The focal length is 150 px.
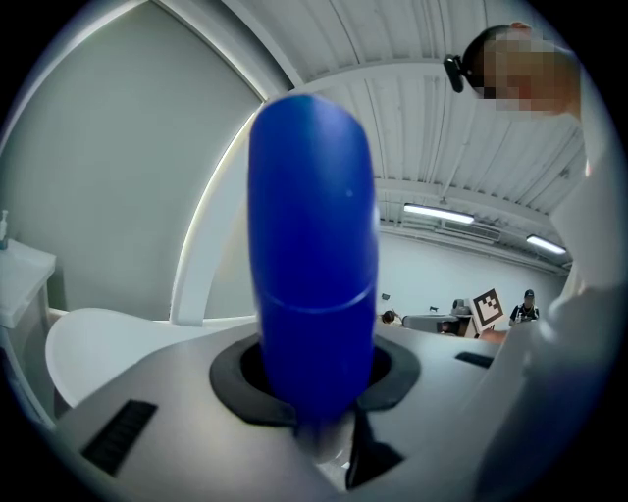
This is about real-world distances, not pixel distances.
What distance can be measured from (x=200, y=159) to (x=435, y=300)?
13.565 feet

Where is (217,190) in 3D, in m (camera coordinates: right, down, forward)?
(-0.616, -0.371, 0.823)

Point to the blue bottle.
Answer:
(312, 254)

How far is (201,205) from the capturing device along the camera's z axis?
2.791ft

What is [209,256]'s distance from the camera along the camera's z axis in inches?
34.48

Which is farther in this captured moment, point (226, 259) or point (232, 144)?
point (226, 259)

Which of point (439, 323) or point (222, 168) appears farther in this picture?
point (222, 168)

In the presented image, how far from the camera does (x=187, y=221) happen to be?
80.5cm

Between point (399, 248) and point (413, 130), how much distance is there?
249.1cm

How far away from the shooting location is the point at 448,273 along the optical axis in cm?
250.0

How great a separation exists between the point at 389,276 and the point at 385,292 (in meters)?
0.362

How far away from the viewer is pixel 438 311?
2.418 metres

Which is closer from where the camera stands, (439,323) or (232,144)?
(439,323)

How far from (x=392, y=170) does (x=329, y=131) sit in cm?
243.3

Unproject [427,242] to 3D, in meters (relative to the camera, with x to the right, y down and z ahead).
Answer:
(2.582, -0.121, 2.854)

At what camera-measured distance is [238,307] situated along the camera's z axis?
135.1cm

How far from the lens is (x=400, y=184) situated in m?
1.944

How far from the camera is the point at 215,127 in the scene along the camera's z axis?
75.0cm
